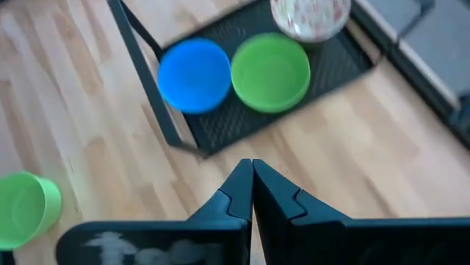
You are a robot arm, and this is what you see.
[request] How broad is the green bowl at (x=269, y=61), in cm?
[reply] 11.9cm
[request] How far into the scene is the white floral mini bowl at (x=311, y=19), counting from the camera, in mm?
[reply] I'd estimate 415mm.
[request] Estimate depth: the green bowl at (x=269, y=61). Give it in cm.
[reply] 41.4cm or so.
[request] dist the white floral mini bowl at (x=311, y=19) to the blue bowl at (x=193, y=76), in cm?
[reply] About 22.9cm, straight-line.
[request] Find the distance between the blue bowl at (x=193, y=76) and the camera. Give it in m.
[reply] Estimated at 0.424m.
